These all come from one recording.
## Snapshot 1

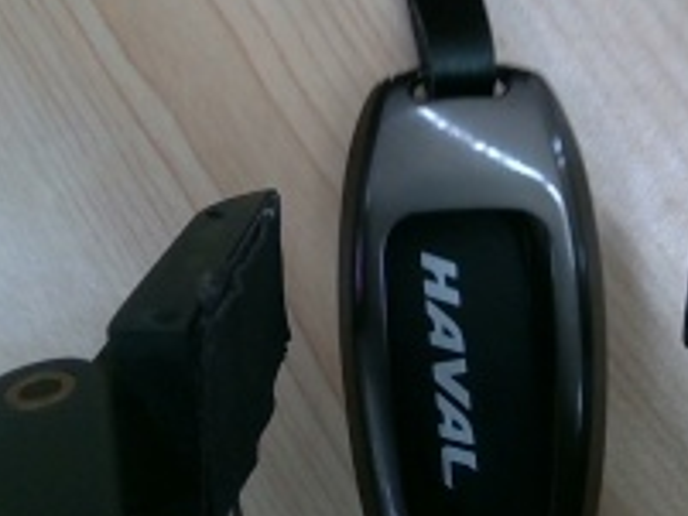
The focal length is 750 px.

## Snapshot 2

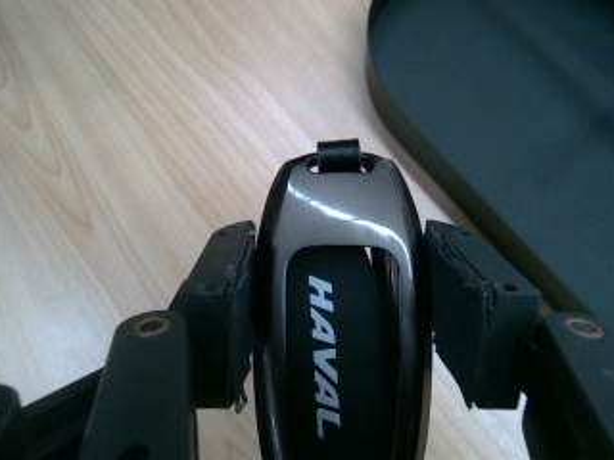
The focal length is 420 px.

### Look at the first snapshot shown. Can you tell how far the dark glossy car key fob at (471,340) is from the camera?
0.113 m

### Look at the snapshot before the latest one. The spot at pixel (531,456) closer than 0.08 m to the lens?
no

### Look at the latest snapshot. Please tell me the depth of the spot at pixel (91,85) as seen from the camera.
0.257 m

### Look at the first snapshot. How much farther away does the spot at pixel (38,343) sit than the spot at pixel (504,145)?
0.032 m

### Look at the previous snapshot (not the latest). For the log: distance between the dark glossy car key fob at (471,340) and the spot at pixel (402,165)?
0.029 m

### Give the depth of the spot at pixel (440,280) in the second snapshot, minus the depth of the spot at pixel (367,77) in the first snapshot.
-0.045 m

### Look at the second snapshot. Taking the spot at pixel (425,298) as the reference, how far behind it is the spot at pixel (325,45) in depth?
0.160 m

